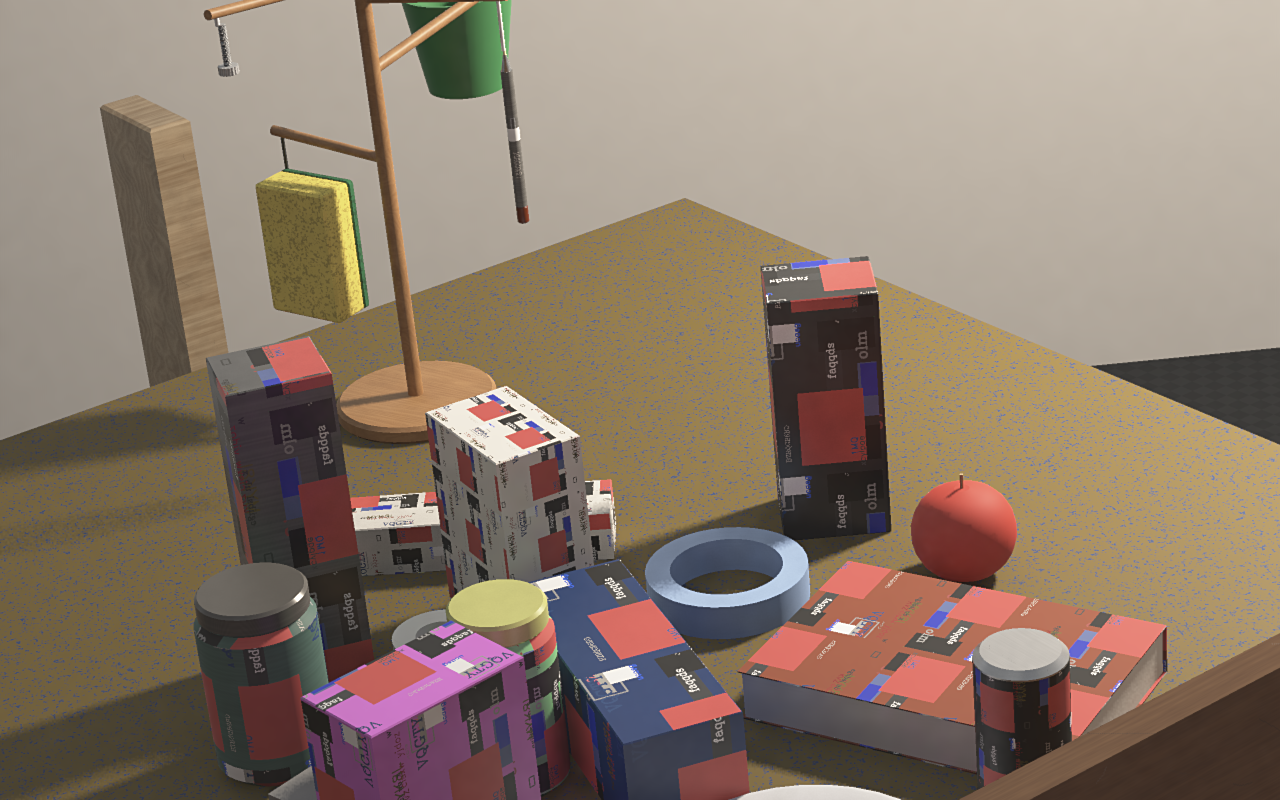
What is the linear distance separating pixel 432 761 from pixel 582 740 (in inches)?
8.45

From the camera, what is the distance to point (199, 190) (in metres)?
3.527

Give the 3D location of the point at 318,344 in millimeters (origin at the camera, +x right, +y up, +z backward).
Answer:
(-266, 46, -2341)

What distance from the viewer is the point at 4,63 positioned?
398.8cm

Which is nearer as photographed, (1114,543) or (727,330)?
(1114,543)

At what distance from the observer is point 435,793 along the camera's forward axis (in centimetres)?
151.2

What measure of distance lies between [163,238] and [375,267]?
2.113 feet

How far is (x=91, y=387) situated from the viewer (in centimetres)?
420.8

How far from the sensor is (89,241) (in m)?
4.109

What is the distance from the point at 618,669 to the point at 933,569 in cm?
28.3

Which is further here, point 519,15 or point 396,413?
point 519,15

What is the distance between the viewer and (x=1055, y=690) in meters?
1.538

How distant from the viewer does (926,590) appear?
181.8 cm

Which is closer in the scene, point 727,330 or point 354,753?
point 354,753

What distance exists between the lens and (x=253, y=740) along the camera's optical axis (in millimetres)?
1720

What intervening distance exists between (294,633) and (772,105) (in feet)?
8.073

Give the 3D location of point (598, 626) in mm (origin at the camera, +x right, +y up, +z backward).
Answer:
(-25, -139, -1740)
